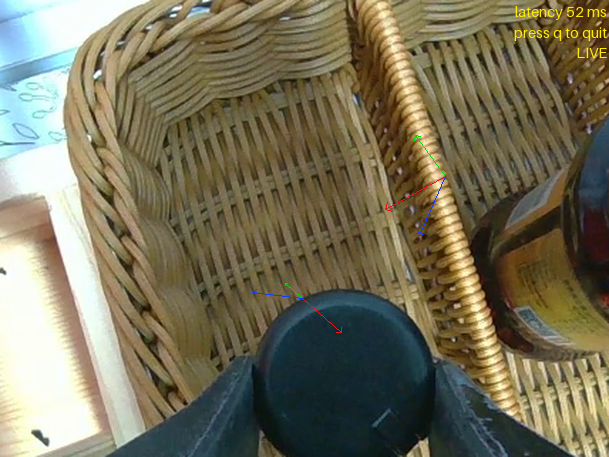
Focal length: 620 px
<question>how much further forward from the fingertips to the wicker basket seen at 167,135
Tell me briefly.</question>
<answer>Estimated 118 mm.</answer>
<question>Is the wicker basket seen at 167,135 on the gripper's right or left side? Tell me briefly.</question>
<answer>Confirmed: left.</answer>
